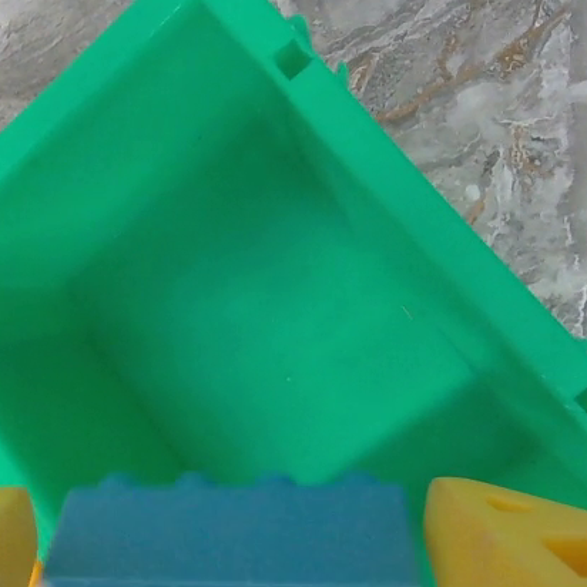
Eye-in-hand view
- Toward the green container located at (237, 285): does the light blue brick located at (234, 536) go closer to the camera or farther from the camera?
1: closer
2: farther
- 2: farther
- What vertical direction in the picture is the light blue brick located at (234, 536) from the green container located at (237, 285), up or down?
1: down
2: up
- 1: down
